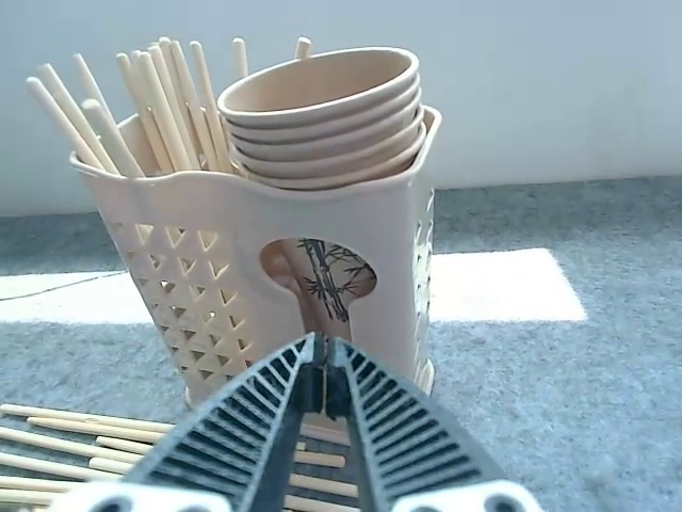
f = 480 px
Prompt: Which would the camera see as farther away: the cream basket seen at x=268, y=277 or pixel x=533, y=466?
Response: pixel x=533, y=466

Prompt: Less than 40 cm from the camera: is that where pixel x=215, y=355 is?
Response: yes

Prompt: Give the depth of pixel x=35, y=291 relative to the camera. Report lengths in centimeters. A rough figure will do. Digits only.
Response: 40

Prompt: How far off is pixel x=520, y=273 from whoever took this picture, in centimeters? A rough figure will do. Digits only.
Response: 36

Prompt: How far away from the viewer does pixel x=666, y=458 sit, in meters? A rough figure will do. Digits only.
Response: 0.24

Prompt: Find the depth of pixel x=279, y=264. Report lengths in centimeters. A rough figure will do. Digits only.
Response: 20

